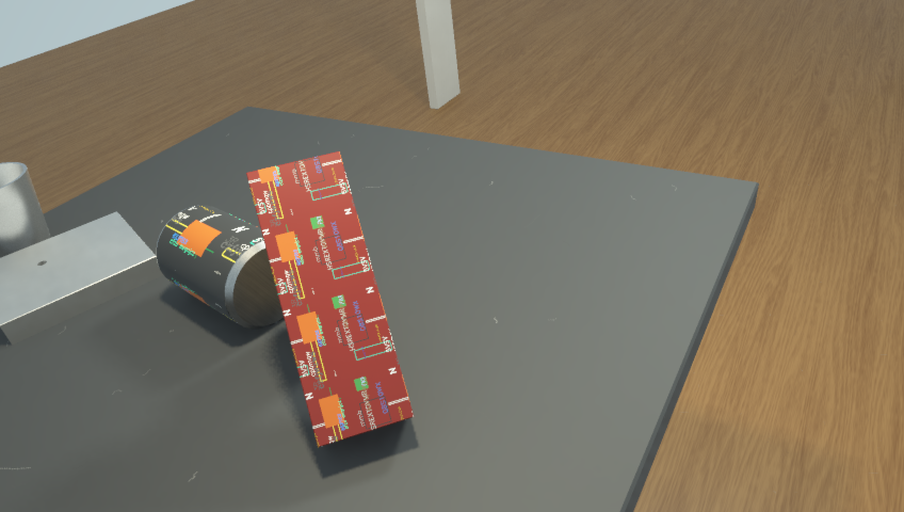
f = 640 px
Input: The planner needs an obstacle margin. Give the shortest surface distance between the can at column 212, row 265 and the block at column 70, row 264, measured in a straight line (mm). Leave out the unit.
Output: 44
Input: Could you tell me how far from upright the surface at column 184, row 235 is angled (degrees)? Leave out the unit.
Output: 61
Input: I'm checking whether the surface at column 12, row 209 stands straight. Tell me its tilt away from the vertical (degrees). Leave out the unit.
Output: 8
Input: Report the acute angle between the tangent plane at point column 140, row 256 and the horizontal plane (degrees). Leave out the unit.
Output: 1
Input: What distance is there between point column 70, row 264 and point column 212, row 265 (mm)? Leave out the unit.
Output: 200
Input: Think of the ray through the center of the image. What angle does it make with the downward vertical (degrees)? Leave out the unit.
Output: 55
